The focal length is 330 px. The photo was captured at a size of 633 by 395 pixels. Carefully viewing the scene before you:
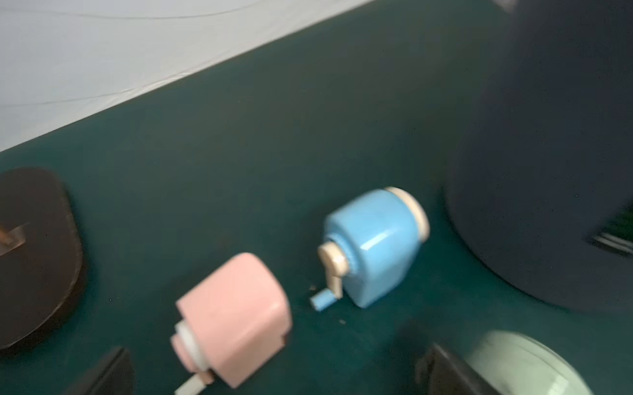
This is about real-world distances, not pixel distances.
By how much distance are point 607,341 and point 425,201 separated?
172mm

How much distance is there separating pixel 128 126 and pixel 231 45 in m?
0.202

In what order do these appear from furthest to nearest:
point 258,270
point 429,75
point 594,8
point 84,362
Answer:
point 429,75, point 84,362, point 258,270, point 594,8

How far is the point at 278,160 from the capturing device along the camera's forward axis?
399mm

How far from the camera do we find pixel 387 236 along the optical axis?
251mm

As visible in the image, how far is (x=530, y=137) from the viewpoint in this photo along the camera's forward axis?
224mm

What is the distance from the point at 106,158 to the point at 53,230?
115mm

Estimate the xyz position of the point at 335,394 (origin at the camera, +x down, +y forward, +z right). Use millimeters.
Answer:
(142, 261, 13)

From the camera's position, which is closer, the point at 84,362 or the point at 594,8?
the point at 594,8

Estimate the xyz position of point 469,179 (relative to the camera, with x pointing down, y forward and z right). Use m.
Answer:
(-0.016, 0.306, 0.133)

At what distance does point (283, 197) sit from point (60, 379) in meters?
0.251

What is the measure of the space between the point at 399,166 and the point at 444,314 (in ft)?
0.532

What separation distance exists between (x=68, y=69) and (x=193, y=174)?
20.1 centimetres

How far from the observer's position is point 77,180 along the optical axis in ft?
1.224

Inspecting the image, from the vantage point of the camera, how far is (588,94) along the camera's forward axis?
0.185 metres

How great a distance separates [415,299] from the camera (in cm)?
30.7

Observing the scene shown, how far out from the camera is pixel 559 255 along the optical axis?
25.5cm

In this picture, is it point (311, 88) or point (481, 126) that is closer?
point (481, 126)

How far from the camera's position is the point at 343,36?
57.5 centimetres

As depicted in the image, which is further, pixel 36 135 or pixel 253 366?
pixel 36 135

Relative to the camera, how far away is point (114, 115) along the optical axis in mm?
445

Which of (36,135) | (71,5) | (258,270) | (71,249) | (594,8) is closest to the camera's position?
(594,8)

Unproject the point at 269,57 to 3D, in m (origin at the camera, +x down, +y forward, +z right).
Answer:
(-0.222, 0.536, -0.081)
